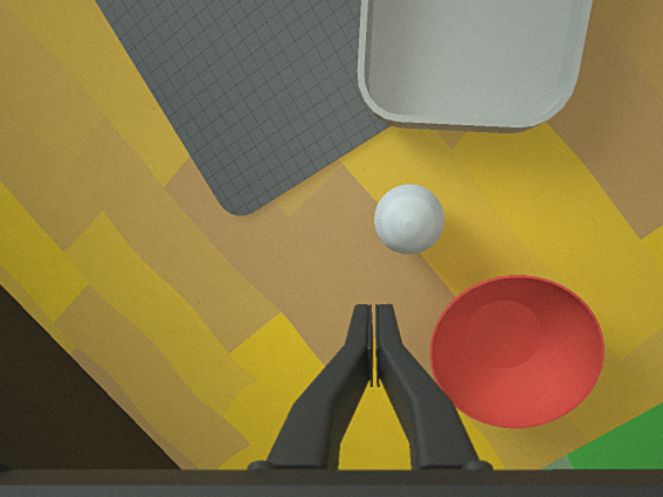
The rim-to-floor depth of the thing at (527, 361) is 1.2 inches.
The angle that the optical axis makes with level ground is 73°.
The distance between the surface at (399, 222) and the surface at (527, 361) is 5.5 inches.
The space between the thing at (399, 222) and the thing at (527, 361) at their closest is 1.3 inches.
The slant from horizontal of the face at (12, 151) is 0°.
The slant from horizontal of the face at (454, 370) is 49°.
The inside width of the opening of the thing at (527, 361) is 3.9 inches.
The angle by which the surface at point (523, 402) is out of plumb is 36°.
